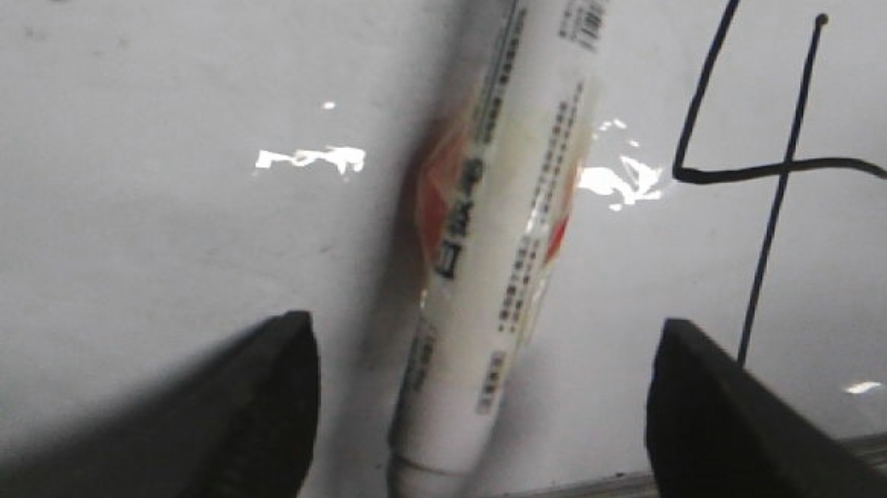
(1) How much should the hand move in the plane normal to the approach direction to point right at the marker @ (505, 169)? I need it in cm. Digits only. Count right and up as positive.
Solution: 0.3, 2.9
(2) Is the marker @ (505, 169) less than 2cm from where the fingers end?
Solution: no
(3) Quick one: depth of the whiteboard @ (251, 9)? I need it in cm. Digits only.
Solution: 11.6
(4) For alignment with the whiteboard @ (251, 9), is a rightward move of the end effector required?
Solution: no
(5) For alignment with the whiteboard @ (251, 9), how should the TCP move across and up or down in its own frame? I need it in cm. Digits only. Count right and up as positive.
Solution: -3.5, 5.2
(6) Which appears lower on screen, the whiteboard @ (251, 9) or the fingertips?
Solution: the fingertips
